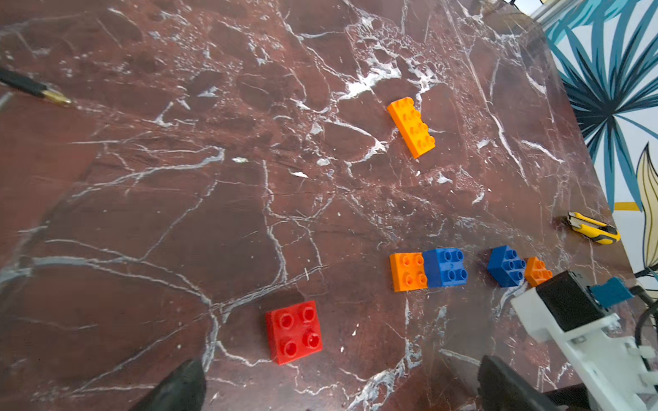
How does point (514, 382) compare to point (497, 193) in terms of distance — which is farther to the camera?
point (497, 193)

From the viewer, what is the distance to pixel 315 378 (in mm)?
204

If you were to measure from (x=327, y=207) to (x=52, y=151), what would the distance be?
0.184 metres

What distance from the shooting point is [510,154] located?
1.374 ft

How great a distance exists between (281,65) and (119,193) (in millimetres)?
171

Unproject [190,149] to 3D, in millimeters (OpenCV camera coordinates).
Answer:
(-101, -38, 213)

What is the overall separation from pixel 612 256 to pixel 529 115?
275 millimetres

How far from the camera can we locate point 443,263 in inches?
10.00

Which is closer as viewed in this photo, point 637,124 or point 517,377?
point 517,377

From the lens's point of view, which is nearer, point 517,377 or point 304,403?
point 517,377

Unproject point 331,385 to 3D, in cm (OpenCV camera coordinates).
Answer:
(0.2, 12.5, 20.7)

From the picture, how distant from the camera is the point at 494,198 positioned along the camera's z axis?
0.369 metres

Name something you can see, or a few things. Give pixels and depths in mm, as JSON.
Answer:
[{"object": "red brick", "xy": [293, 331], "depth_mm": 188}]

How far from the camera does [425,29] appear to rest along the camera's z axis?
411 mm

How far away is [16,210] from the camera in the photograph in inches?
6.39

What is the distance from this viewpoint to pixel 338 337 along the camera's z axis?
0.724 feet

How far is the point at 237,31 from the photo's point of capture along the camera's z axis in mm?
262

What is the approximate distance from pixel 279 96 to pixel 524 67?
21.01 inches
